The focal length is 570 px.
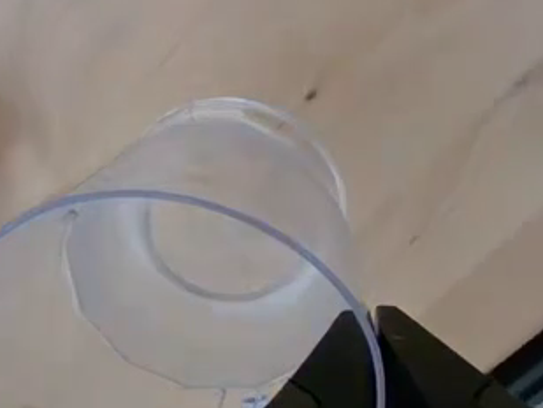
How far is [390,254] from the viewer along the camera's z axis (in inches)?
9.10

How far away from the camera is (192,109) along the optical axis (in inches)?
8.27

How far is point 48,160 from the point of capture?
217 mm

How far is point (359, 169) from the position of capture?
0.716ft

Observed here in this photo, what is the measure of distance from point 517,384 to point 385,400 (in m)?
0.20

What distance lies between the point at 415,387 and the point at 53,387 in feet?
0.68

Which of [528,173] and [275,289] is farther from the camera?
[528,173]

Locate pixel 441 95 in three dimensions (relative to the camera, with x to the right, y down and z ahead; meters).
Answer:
(0.063, -0.040, 0.208)

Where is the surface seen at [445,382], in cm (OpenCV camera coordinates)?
(2.2, 2.3, 7.0)

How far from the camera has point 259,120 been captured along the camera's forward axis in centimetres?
21.2

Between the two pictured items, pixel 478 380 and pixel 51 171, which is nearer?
pixel 478 380

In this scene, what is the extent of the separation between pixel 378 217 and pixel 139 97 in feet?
0.33

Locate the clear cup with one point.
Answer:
(159, 289)

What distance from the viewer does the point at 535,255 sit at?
0.23 meters

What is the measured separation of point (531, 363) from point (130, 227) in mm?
188

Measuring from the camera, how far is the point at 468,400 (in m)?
0.07

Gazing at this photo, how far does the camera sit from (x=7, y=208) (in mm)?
223

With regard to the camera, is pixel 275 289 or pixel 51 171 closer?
pixel 275 289
